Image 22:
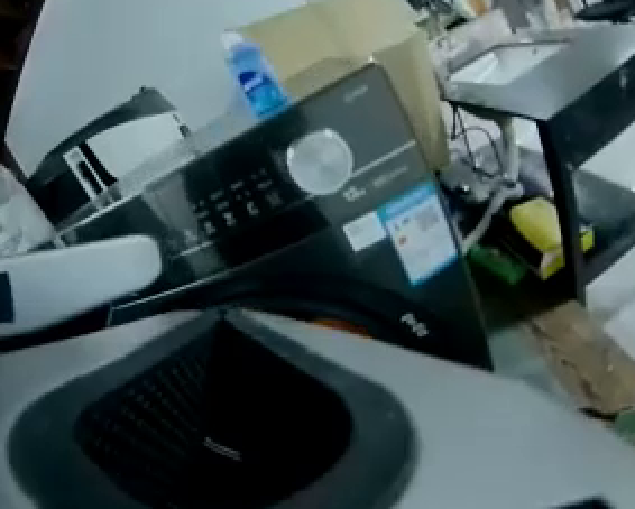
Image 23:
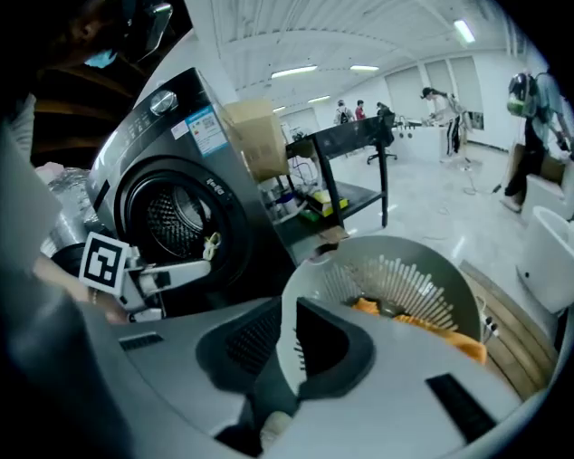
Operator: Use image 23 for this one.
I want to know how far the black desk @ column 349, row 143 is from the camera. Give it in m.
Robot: About 0.600 meters
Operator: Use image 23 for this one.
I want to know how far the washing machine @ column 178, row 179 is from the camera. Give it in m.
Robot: About 0.292 meters
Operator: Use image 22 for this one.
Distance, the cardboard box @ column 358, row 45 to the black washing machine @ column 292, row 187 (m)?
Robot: About 0.697 meters
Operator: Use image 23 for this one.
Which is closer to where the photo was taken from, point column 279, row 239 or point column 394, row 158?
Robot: Point column 279, row 239
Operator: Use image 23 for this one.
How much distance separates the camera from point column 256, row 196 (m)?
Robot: About 0.360 meters
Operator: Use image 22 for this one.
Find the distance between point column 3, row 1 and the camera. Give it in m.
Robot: About 0.766 meters
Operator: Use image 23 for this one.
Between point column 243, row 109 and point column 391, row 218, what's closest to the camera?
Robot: Point column 243, row 109
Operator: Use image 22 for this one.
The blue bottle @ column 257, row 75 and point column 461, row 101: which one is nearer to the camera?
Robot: The blue bottle @ column 257, row 75
